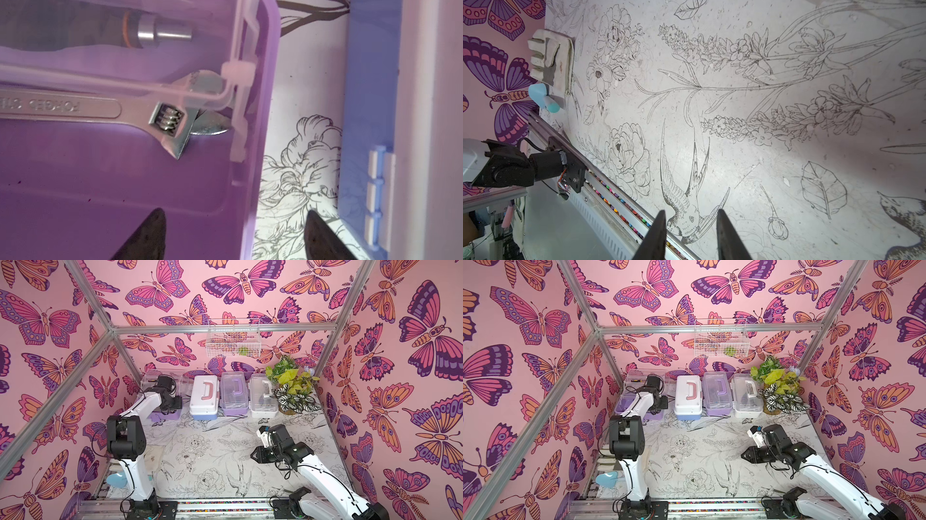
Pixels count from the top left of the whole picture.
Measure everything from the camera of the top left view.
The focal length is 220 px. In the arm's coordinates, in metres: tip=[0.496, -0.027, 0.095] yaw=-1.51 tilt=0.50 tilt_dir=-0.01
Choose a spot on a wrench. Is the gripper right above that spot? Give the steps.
Wrench: at (51, 105)
Where the gripper would land: (237, 211)
Gap right in the picture ≈ -0.141 m
Gap up in the picture ≈ 0.049 m
Picture right, in the arm's axes = (cos(yaw), sin(yaw)) = (cos(-1.51), sin(-1.51)) = (0.061, -0.998)
Picture up, in the arm's axes = (-sin(yaw), cos(yaw)) = (0.998, 0.061)
Move = gap right × picture right + gap up × picture up = -0.141 × (0.061, -0.998) + 0.049 × (0.998, 0.061) = (0.040, 0.144) m
New position = tip + move = (0.496, -0.027) + (0.040, 0.144) = (0.536, 0.117) m
Length of the move = √(0.040² + 0.144²) = 0.149 m
Lined up (within 0.02 m)? 0.149 ≥ 0.02, so no
